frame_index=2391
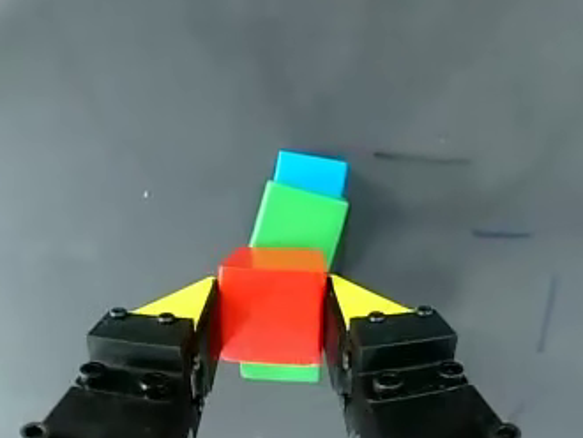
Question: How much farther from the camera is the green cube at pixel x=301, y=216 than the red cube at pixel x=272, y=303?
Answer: around 1.2 in

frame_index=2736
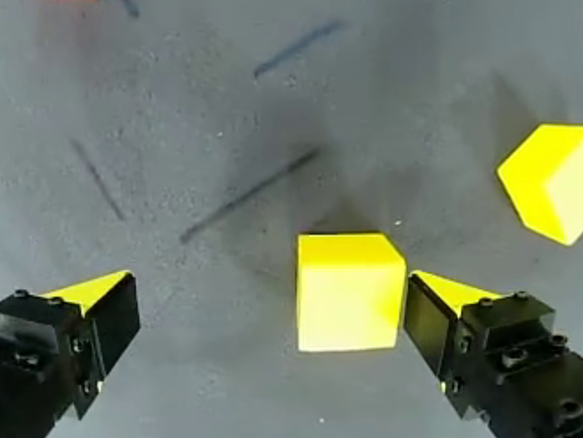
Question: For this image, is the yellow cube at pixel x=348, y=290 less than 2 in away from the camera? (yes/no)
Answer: no

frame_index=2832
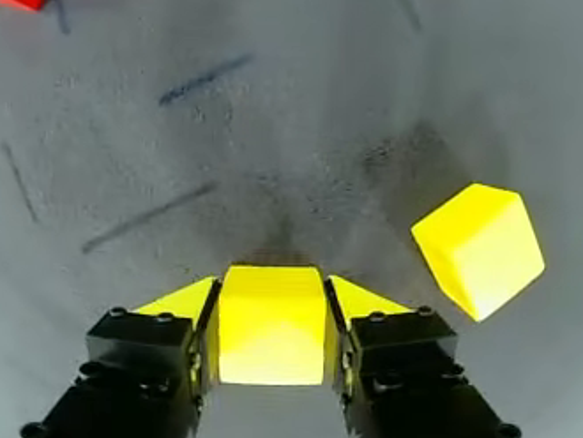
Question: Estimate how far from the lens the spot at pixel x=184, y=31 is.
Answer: around 4.4 in

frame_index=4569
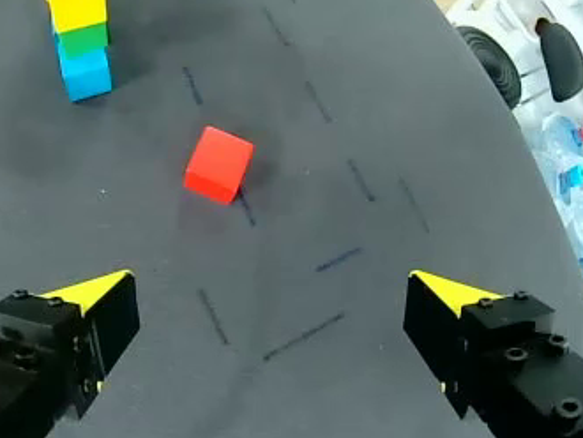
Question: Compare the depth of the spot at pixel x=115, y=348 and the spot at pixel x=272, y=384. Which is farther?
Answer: the spot at pixel x=272, y=384

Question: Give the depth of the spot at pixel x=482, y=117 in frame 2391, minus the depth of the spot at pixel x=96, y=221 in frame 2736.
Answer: 1.7 in

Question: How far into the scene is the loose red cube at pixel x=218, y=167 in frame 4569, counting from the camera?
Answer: around 7.9 in

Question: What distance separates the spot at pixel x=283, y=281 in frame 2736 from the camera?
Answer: around 5.4 in

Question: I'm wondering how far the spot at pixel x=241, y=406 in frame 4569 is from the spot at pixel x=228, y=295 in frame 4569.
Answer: around 2.7 in

